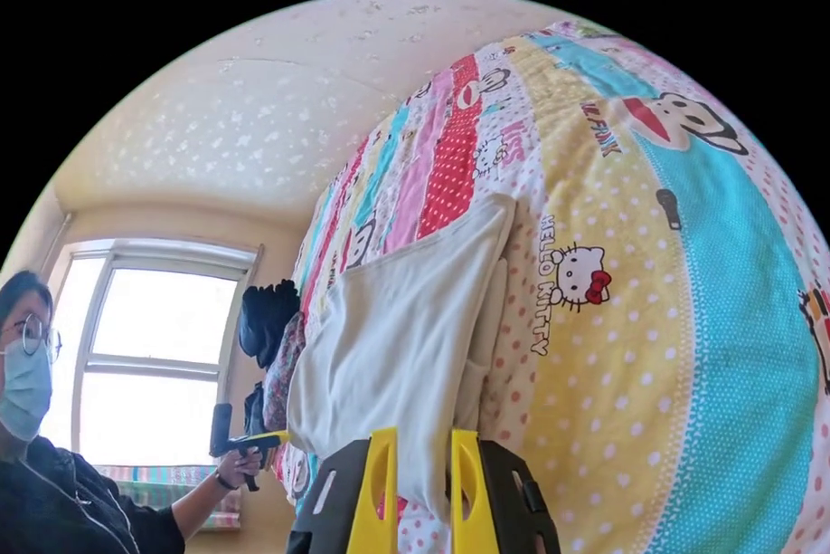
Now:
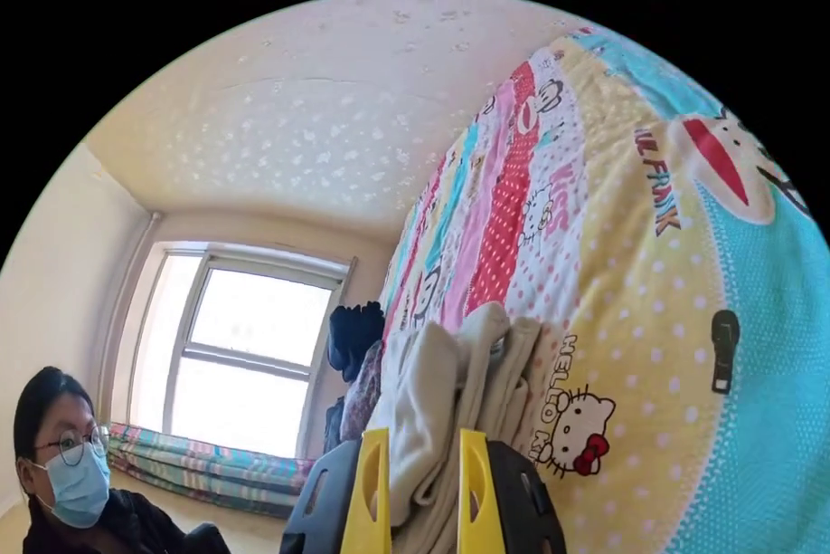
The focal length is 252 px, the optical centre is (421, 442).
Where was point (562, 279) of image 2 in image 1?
[530, 186]
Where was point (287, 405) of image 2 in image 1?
[198, 409]
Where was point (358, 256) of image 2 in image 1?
[265, 243]
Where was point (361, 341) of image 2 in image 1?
[275, 322]
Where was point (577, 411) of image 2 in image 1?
[572, 260]
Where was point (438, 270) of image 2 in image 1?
[372, 222]
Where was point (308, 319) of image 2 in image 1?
[215, 314]
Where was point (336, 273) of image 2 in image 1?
[242, 263]
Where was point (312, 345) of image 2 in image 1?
[219, 341]
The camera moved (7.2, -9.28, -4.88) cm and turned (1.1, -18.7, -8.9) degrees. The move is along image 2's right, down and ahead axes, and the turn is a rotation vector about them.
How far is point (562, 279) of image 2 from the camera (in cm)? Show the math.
Match in image 1: (530, 186)
Lens distortion: too large to triangulate
Depth ≈ 16.2 cm
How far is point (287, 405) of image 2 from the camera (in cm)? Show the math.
Match in image 1: (198, 409)
Lens distortion: too large to triangulate
Depth ≈ 184.8 cm
